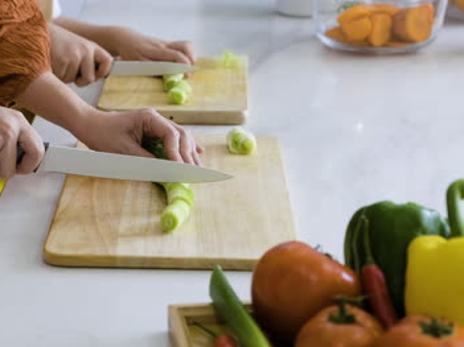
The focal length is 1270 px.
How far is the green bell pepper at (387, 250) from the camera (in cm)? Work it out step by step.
Edge pixels: (446, 223), (396, 313)
Physical span ≈ 7.0 cm
Span in pixels = √((446 - 396)² + (313 - 223)²) = 103 px
Depth = focal length × physical span / span in pixels = 1270 × 7.0 / 103 = 86.3 cm
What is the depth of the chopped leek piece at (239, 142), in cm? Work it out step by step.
Edge pixels: (226, 141), (256, 141)
Physical span ≈ 3.0 cm
Span in pixels = 256 - 226 = 30 px
Depth = focal length × physical span / span in pixels = 1270 × 3.0 / 30 = 127.0 cm
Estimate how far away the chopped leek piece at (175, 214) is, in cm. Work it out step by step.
Edge pixels: (188, 203), (162, 230)
Physical span ≈ 3.3 cm
Span in pixels = √((188 - 162)² + (230 - 203)²) = 37 px
Depth = focal length × physical span / span in pixels = 1270 × 3.3 / 37 = 113.3 cm
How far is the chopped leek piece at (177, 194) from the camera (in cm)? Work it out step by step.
Edge pixels: (161, 184), (192, 205)
Physical span ≈ 3.4 cm
Span in pixels = √((192 - 161)² + (205 - 184)²) = 37 px
Depth = focal length × physical span / span in pixels = 1270 × 3.4 / 37 = 116.7 cm
